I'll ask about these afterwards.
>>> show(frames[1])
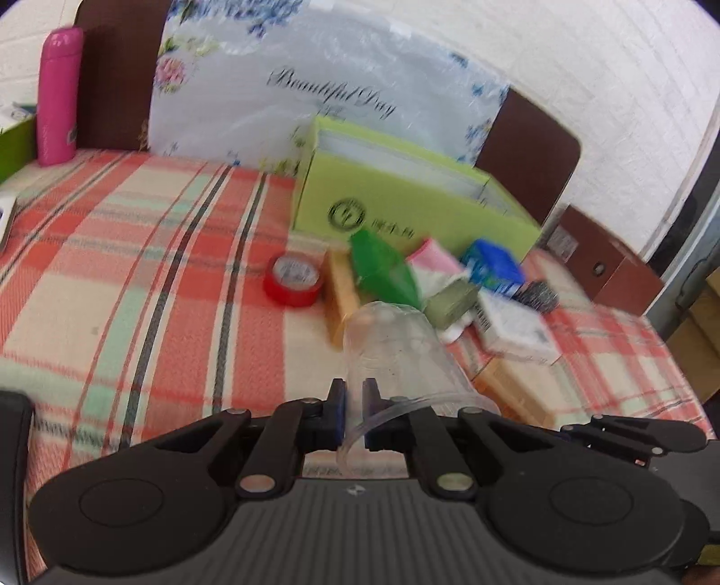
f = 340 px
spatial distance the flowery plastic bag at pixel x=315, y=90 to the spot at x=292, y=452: 42.9cm.
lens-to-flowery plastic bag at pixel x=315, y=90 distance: 36.6cm.
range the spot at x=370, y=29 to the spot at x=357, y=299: 35.2cm.
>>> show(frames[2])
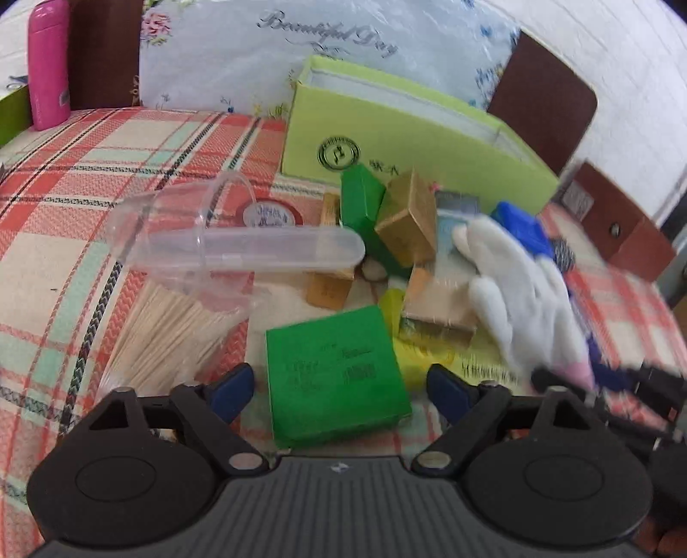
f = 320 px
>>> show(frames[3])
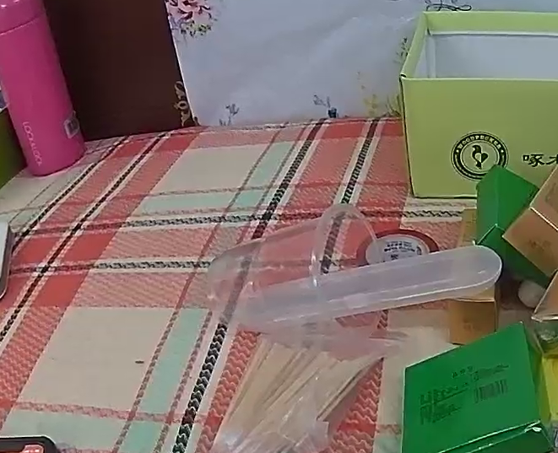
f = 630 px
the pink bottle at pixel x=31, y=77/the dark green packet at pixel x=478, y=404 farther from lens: The pink bottle.
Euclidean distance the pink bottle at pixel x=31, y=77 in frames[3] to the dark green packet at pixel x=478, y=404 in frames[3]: 50.6cm.
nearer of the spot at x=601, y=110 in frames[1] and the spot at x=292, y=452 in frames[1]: The spot at x=292, y=452 in frames[1].
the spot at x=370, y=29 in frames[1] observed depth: 31.7cm.
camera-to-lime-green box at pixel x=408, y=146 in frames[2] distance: 24.7cm.
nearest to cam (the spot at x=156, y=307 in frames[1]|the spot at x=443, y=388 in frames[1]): The spot at x=443, y=388 in frames[1].
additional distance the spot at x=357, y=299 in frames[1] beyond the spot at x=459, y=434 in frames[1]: 15.3cm.
